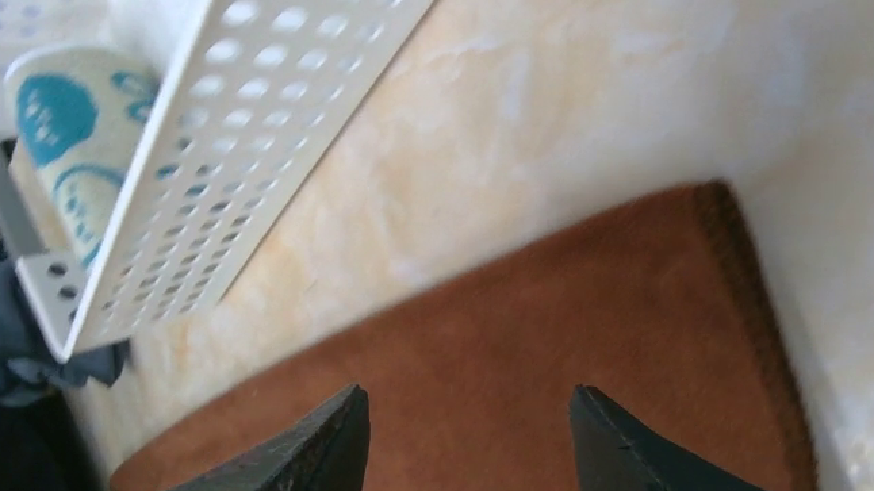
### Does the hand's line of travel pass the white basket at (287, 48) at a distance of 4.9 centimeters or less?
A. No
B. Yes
A

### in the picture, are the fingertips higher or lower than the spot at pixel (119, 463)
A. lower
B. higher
B

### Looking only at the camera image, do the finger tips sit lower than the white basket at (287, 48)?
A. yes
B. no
A

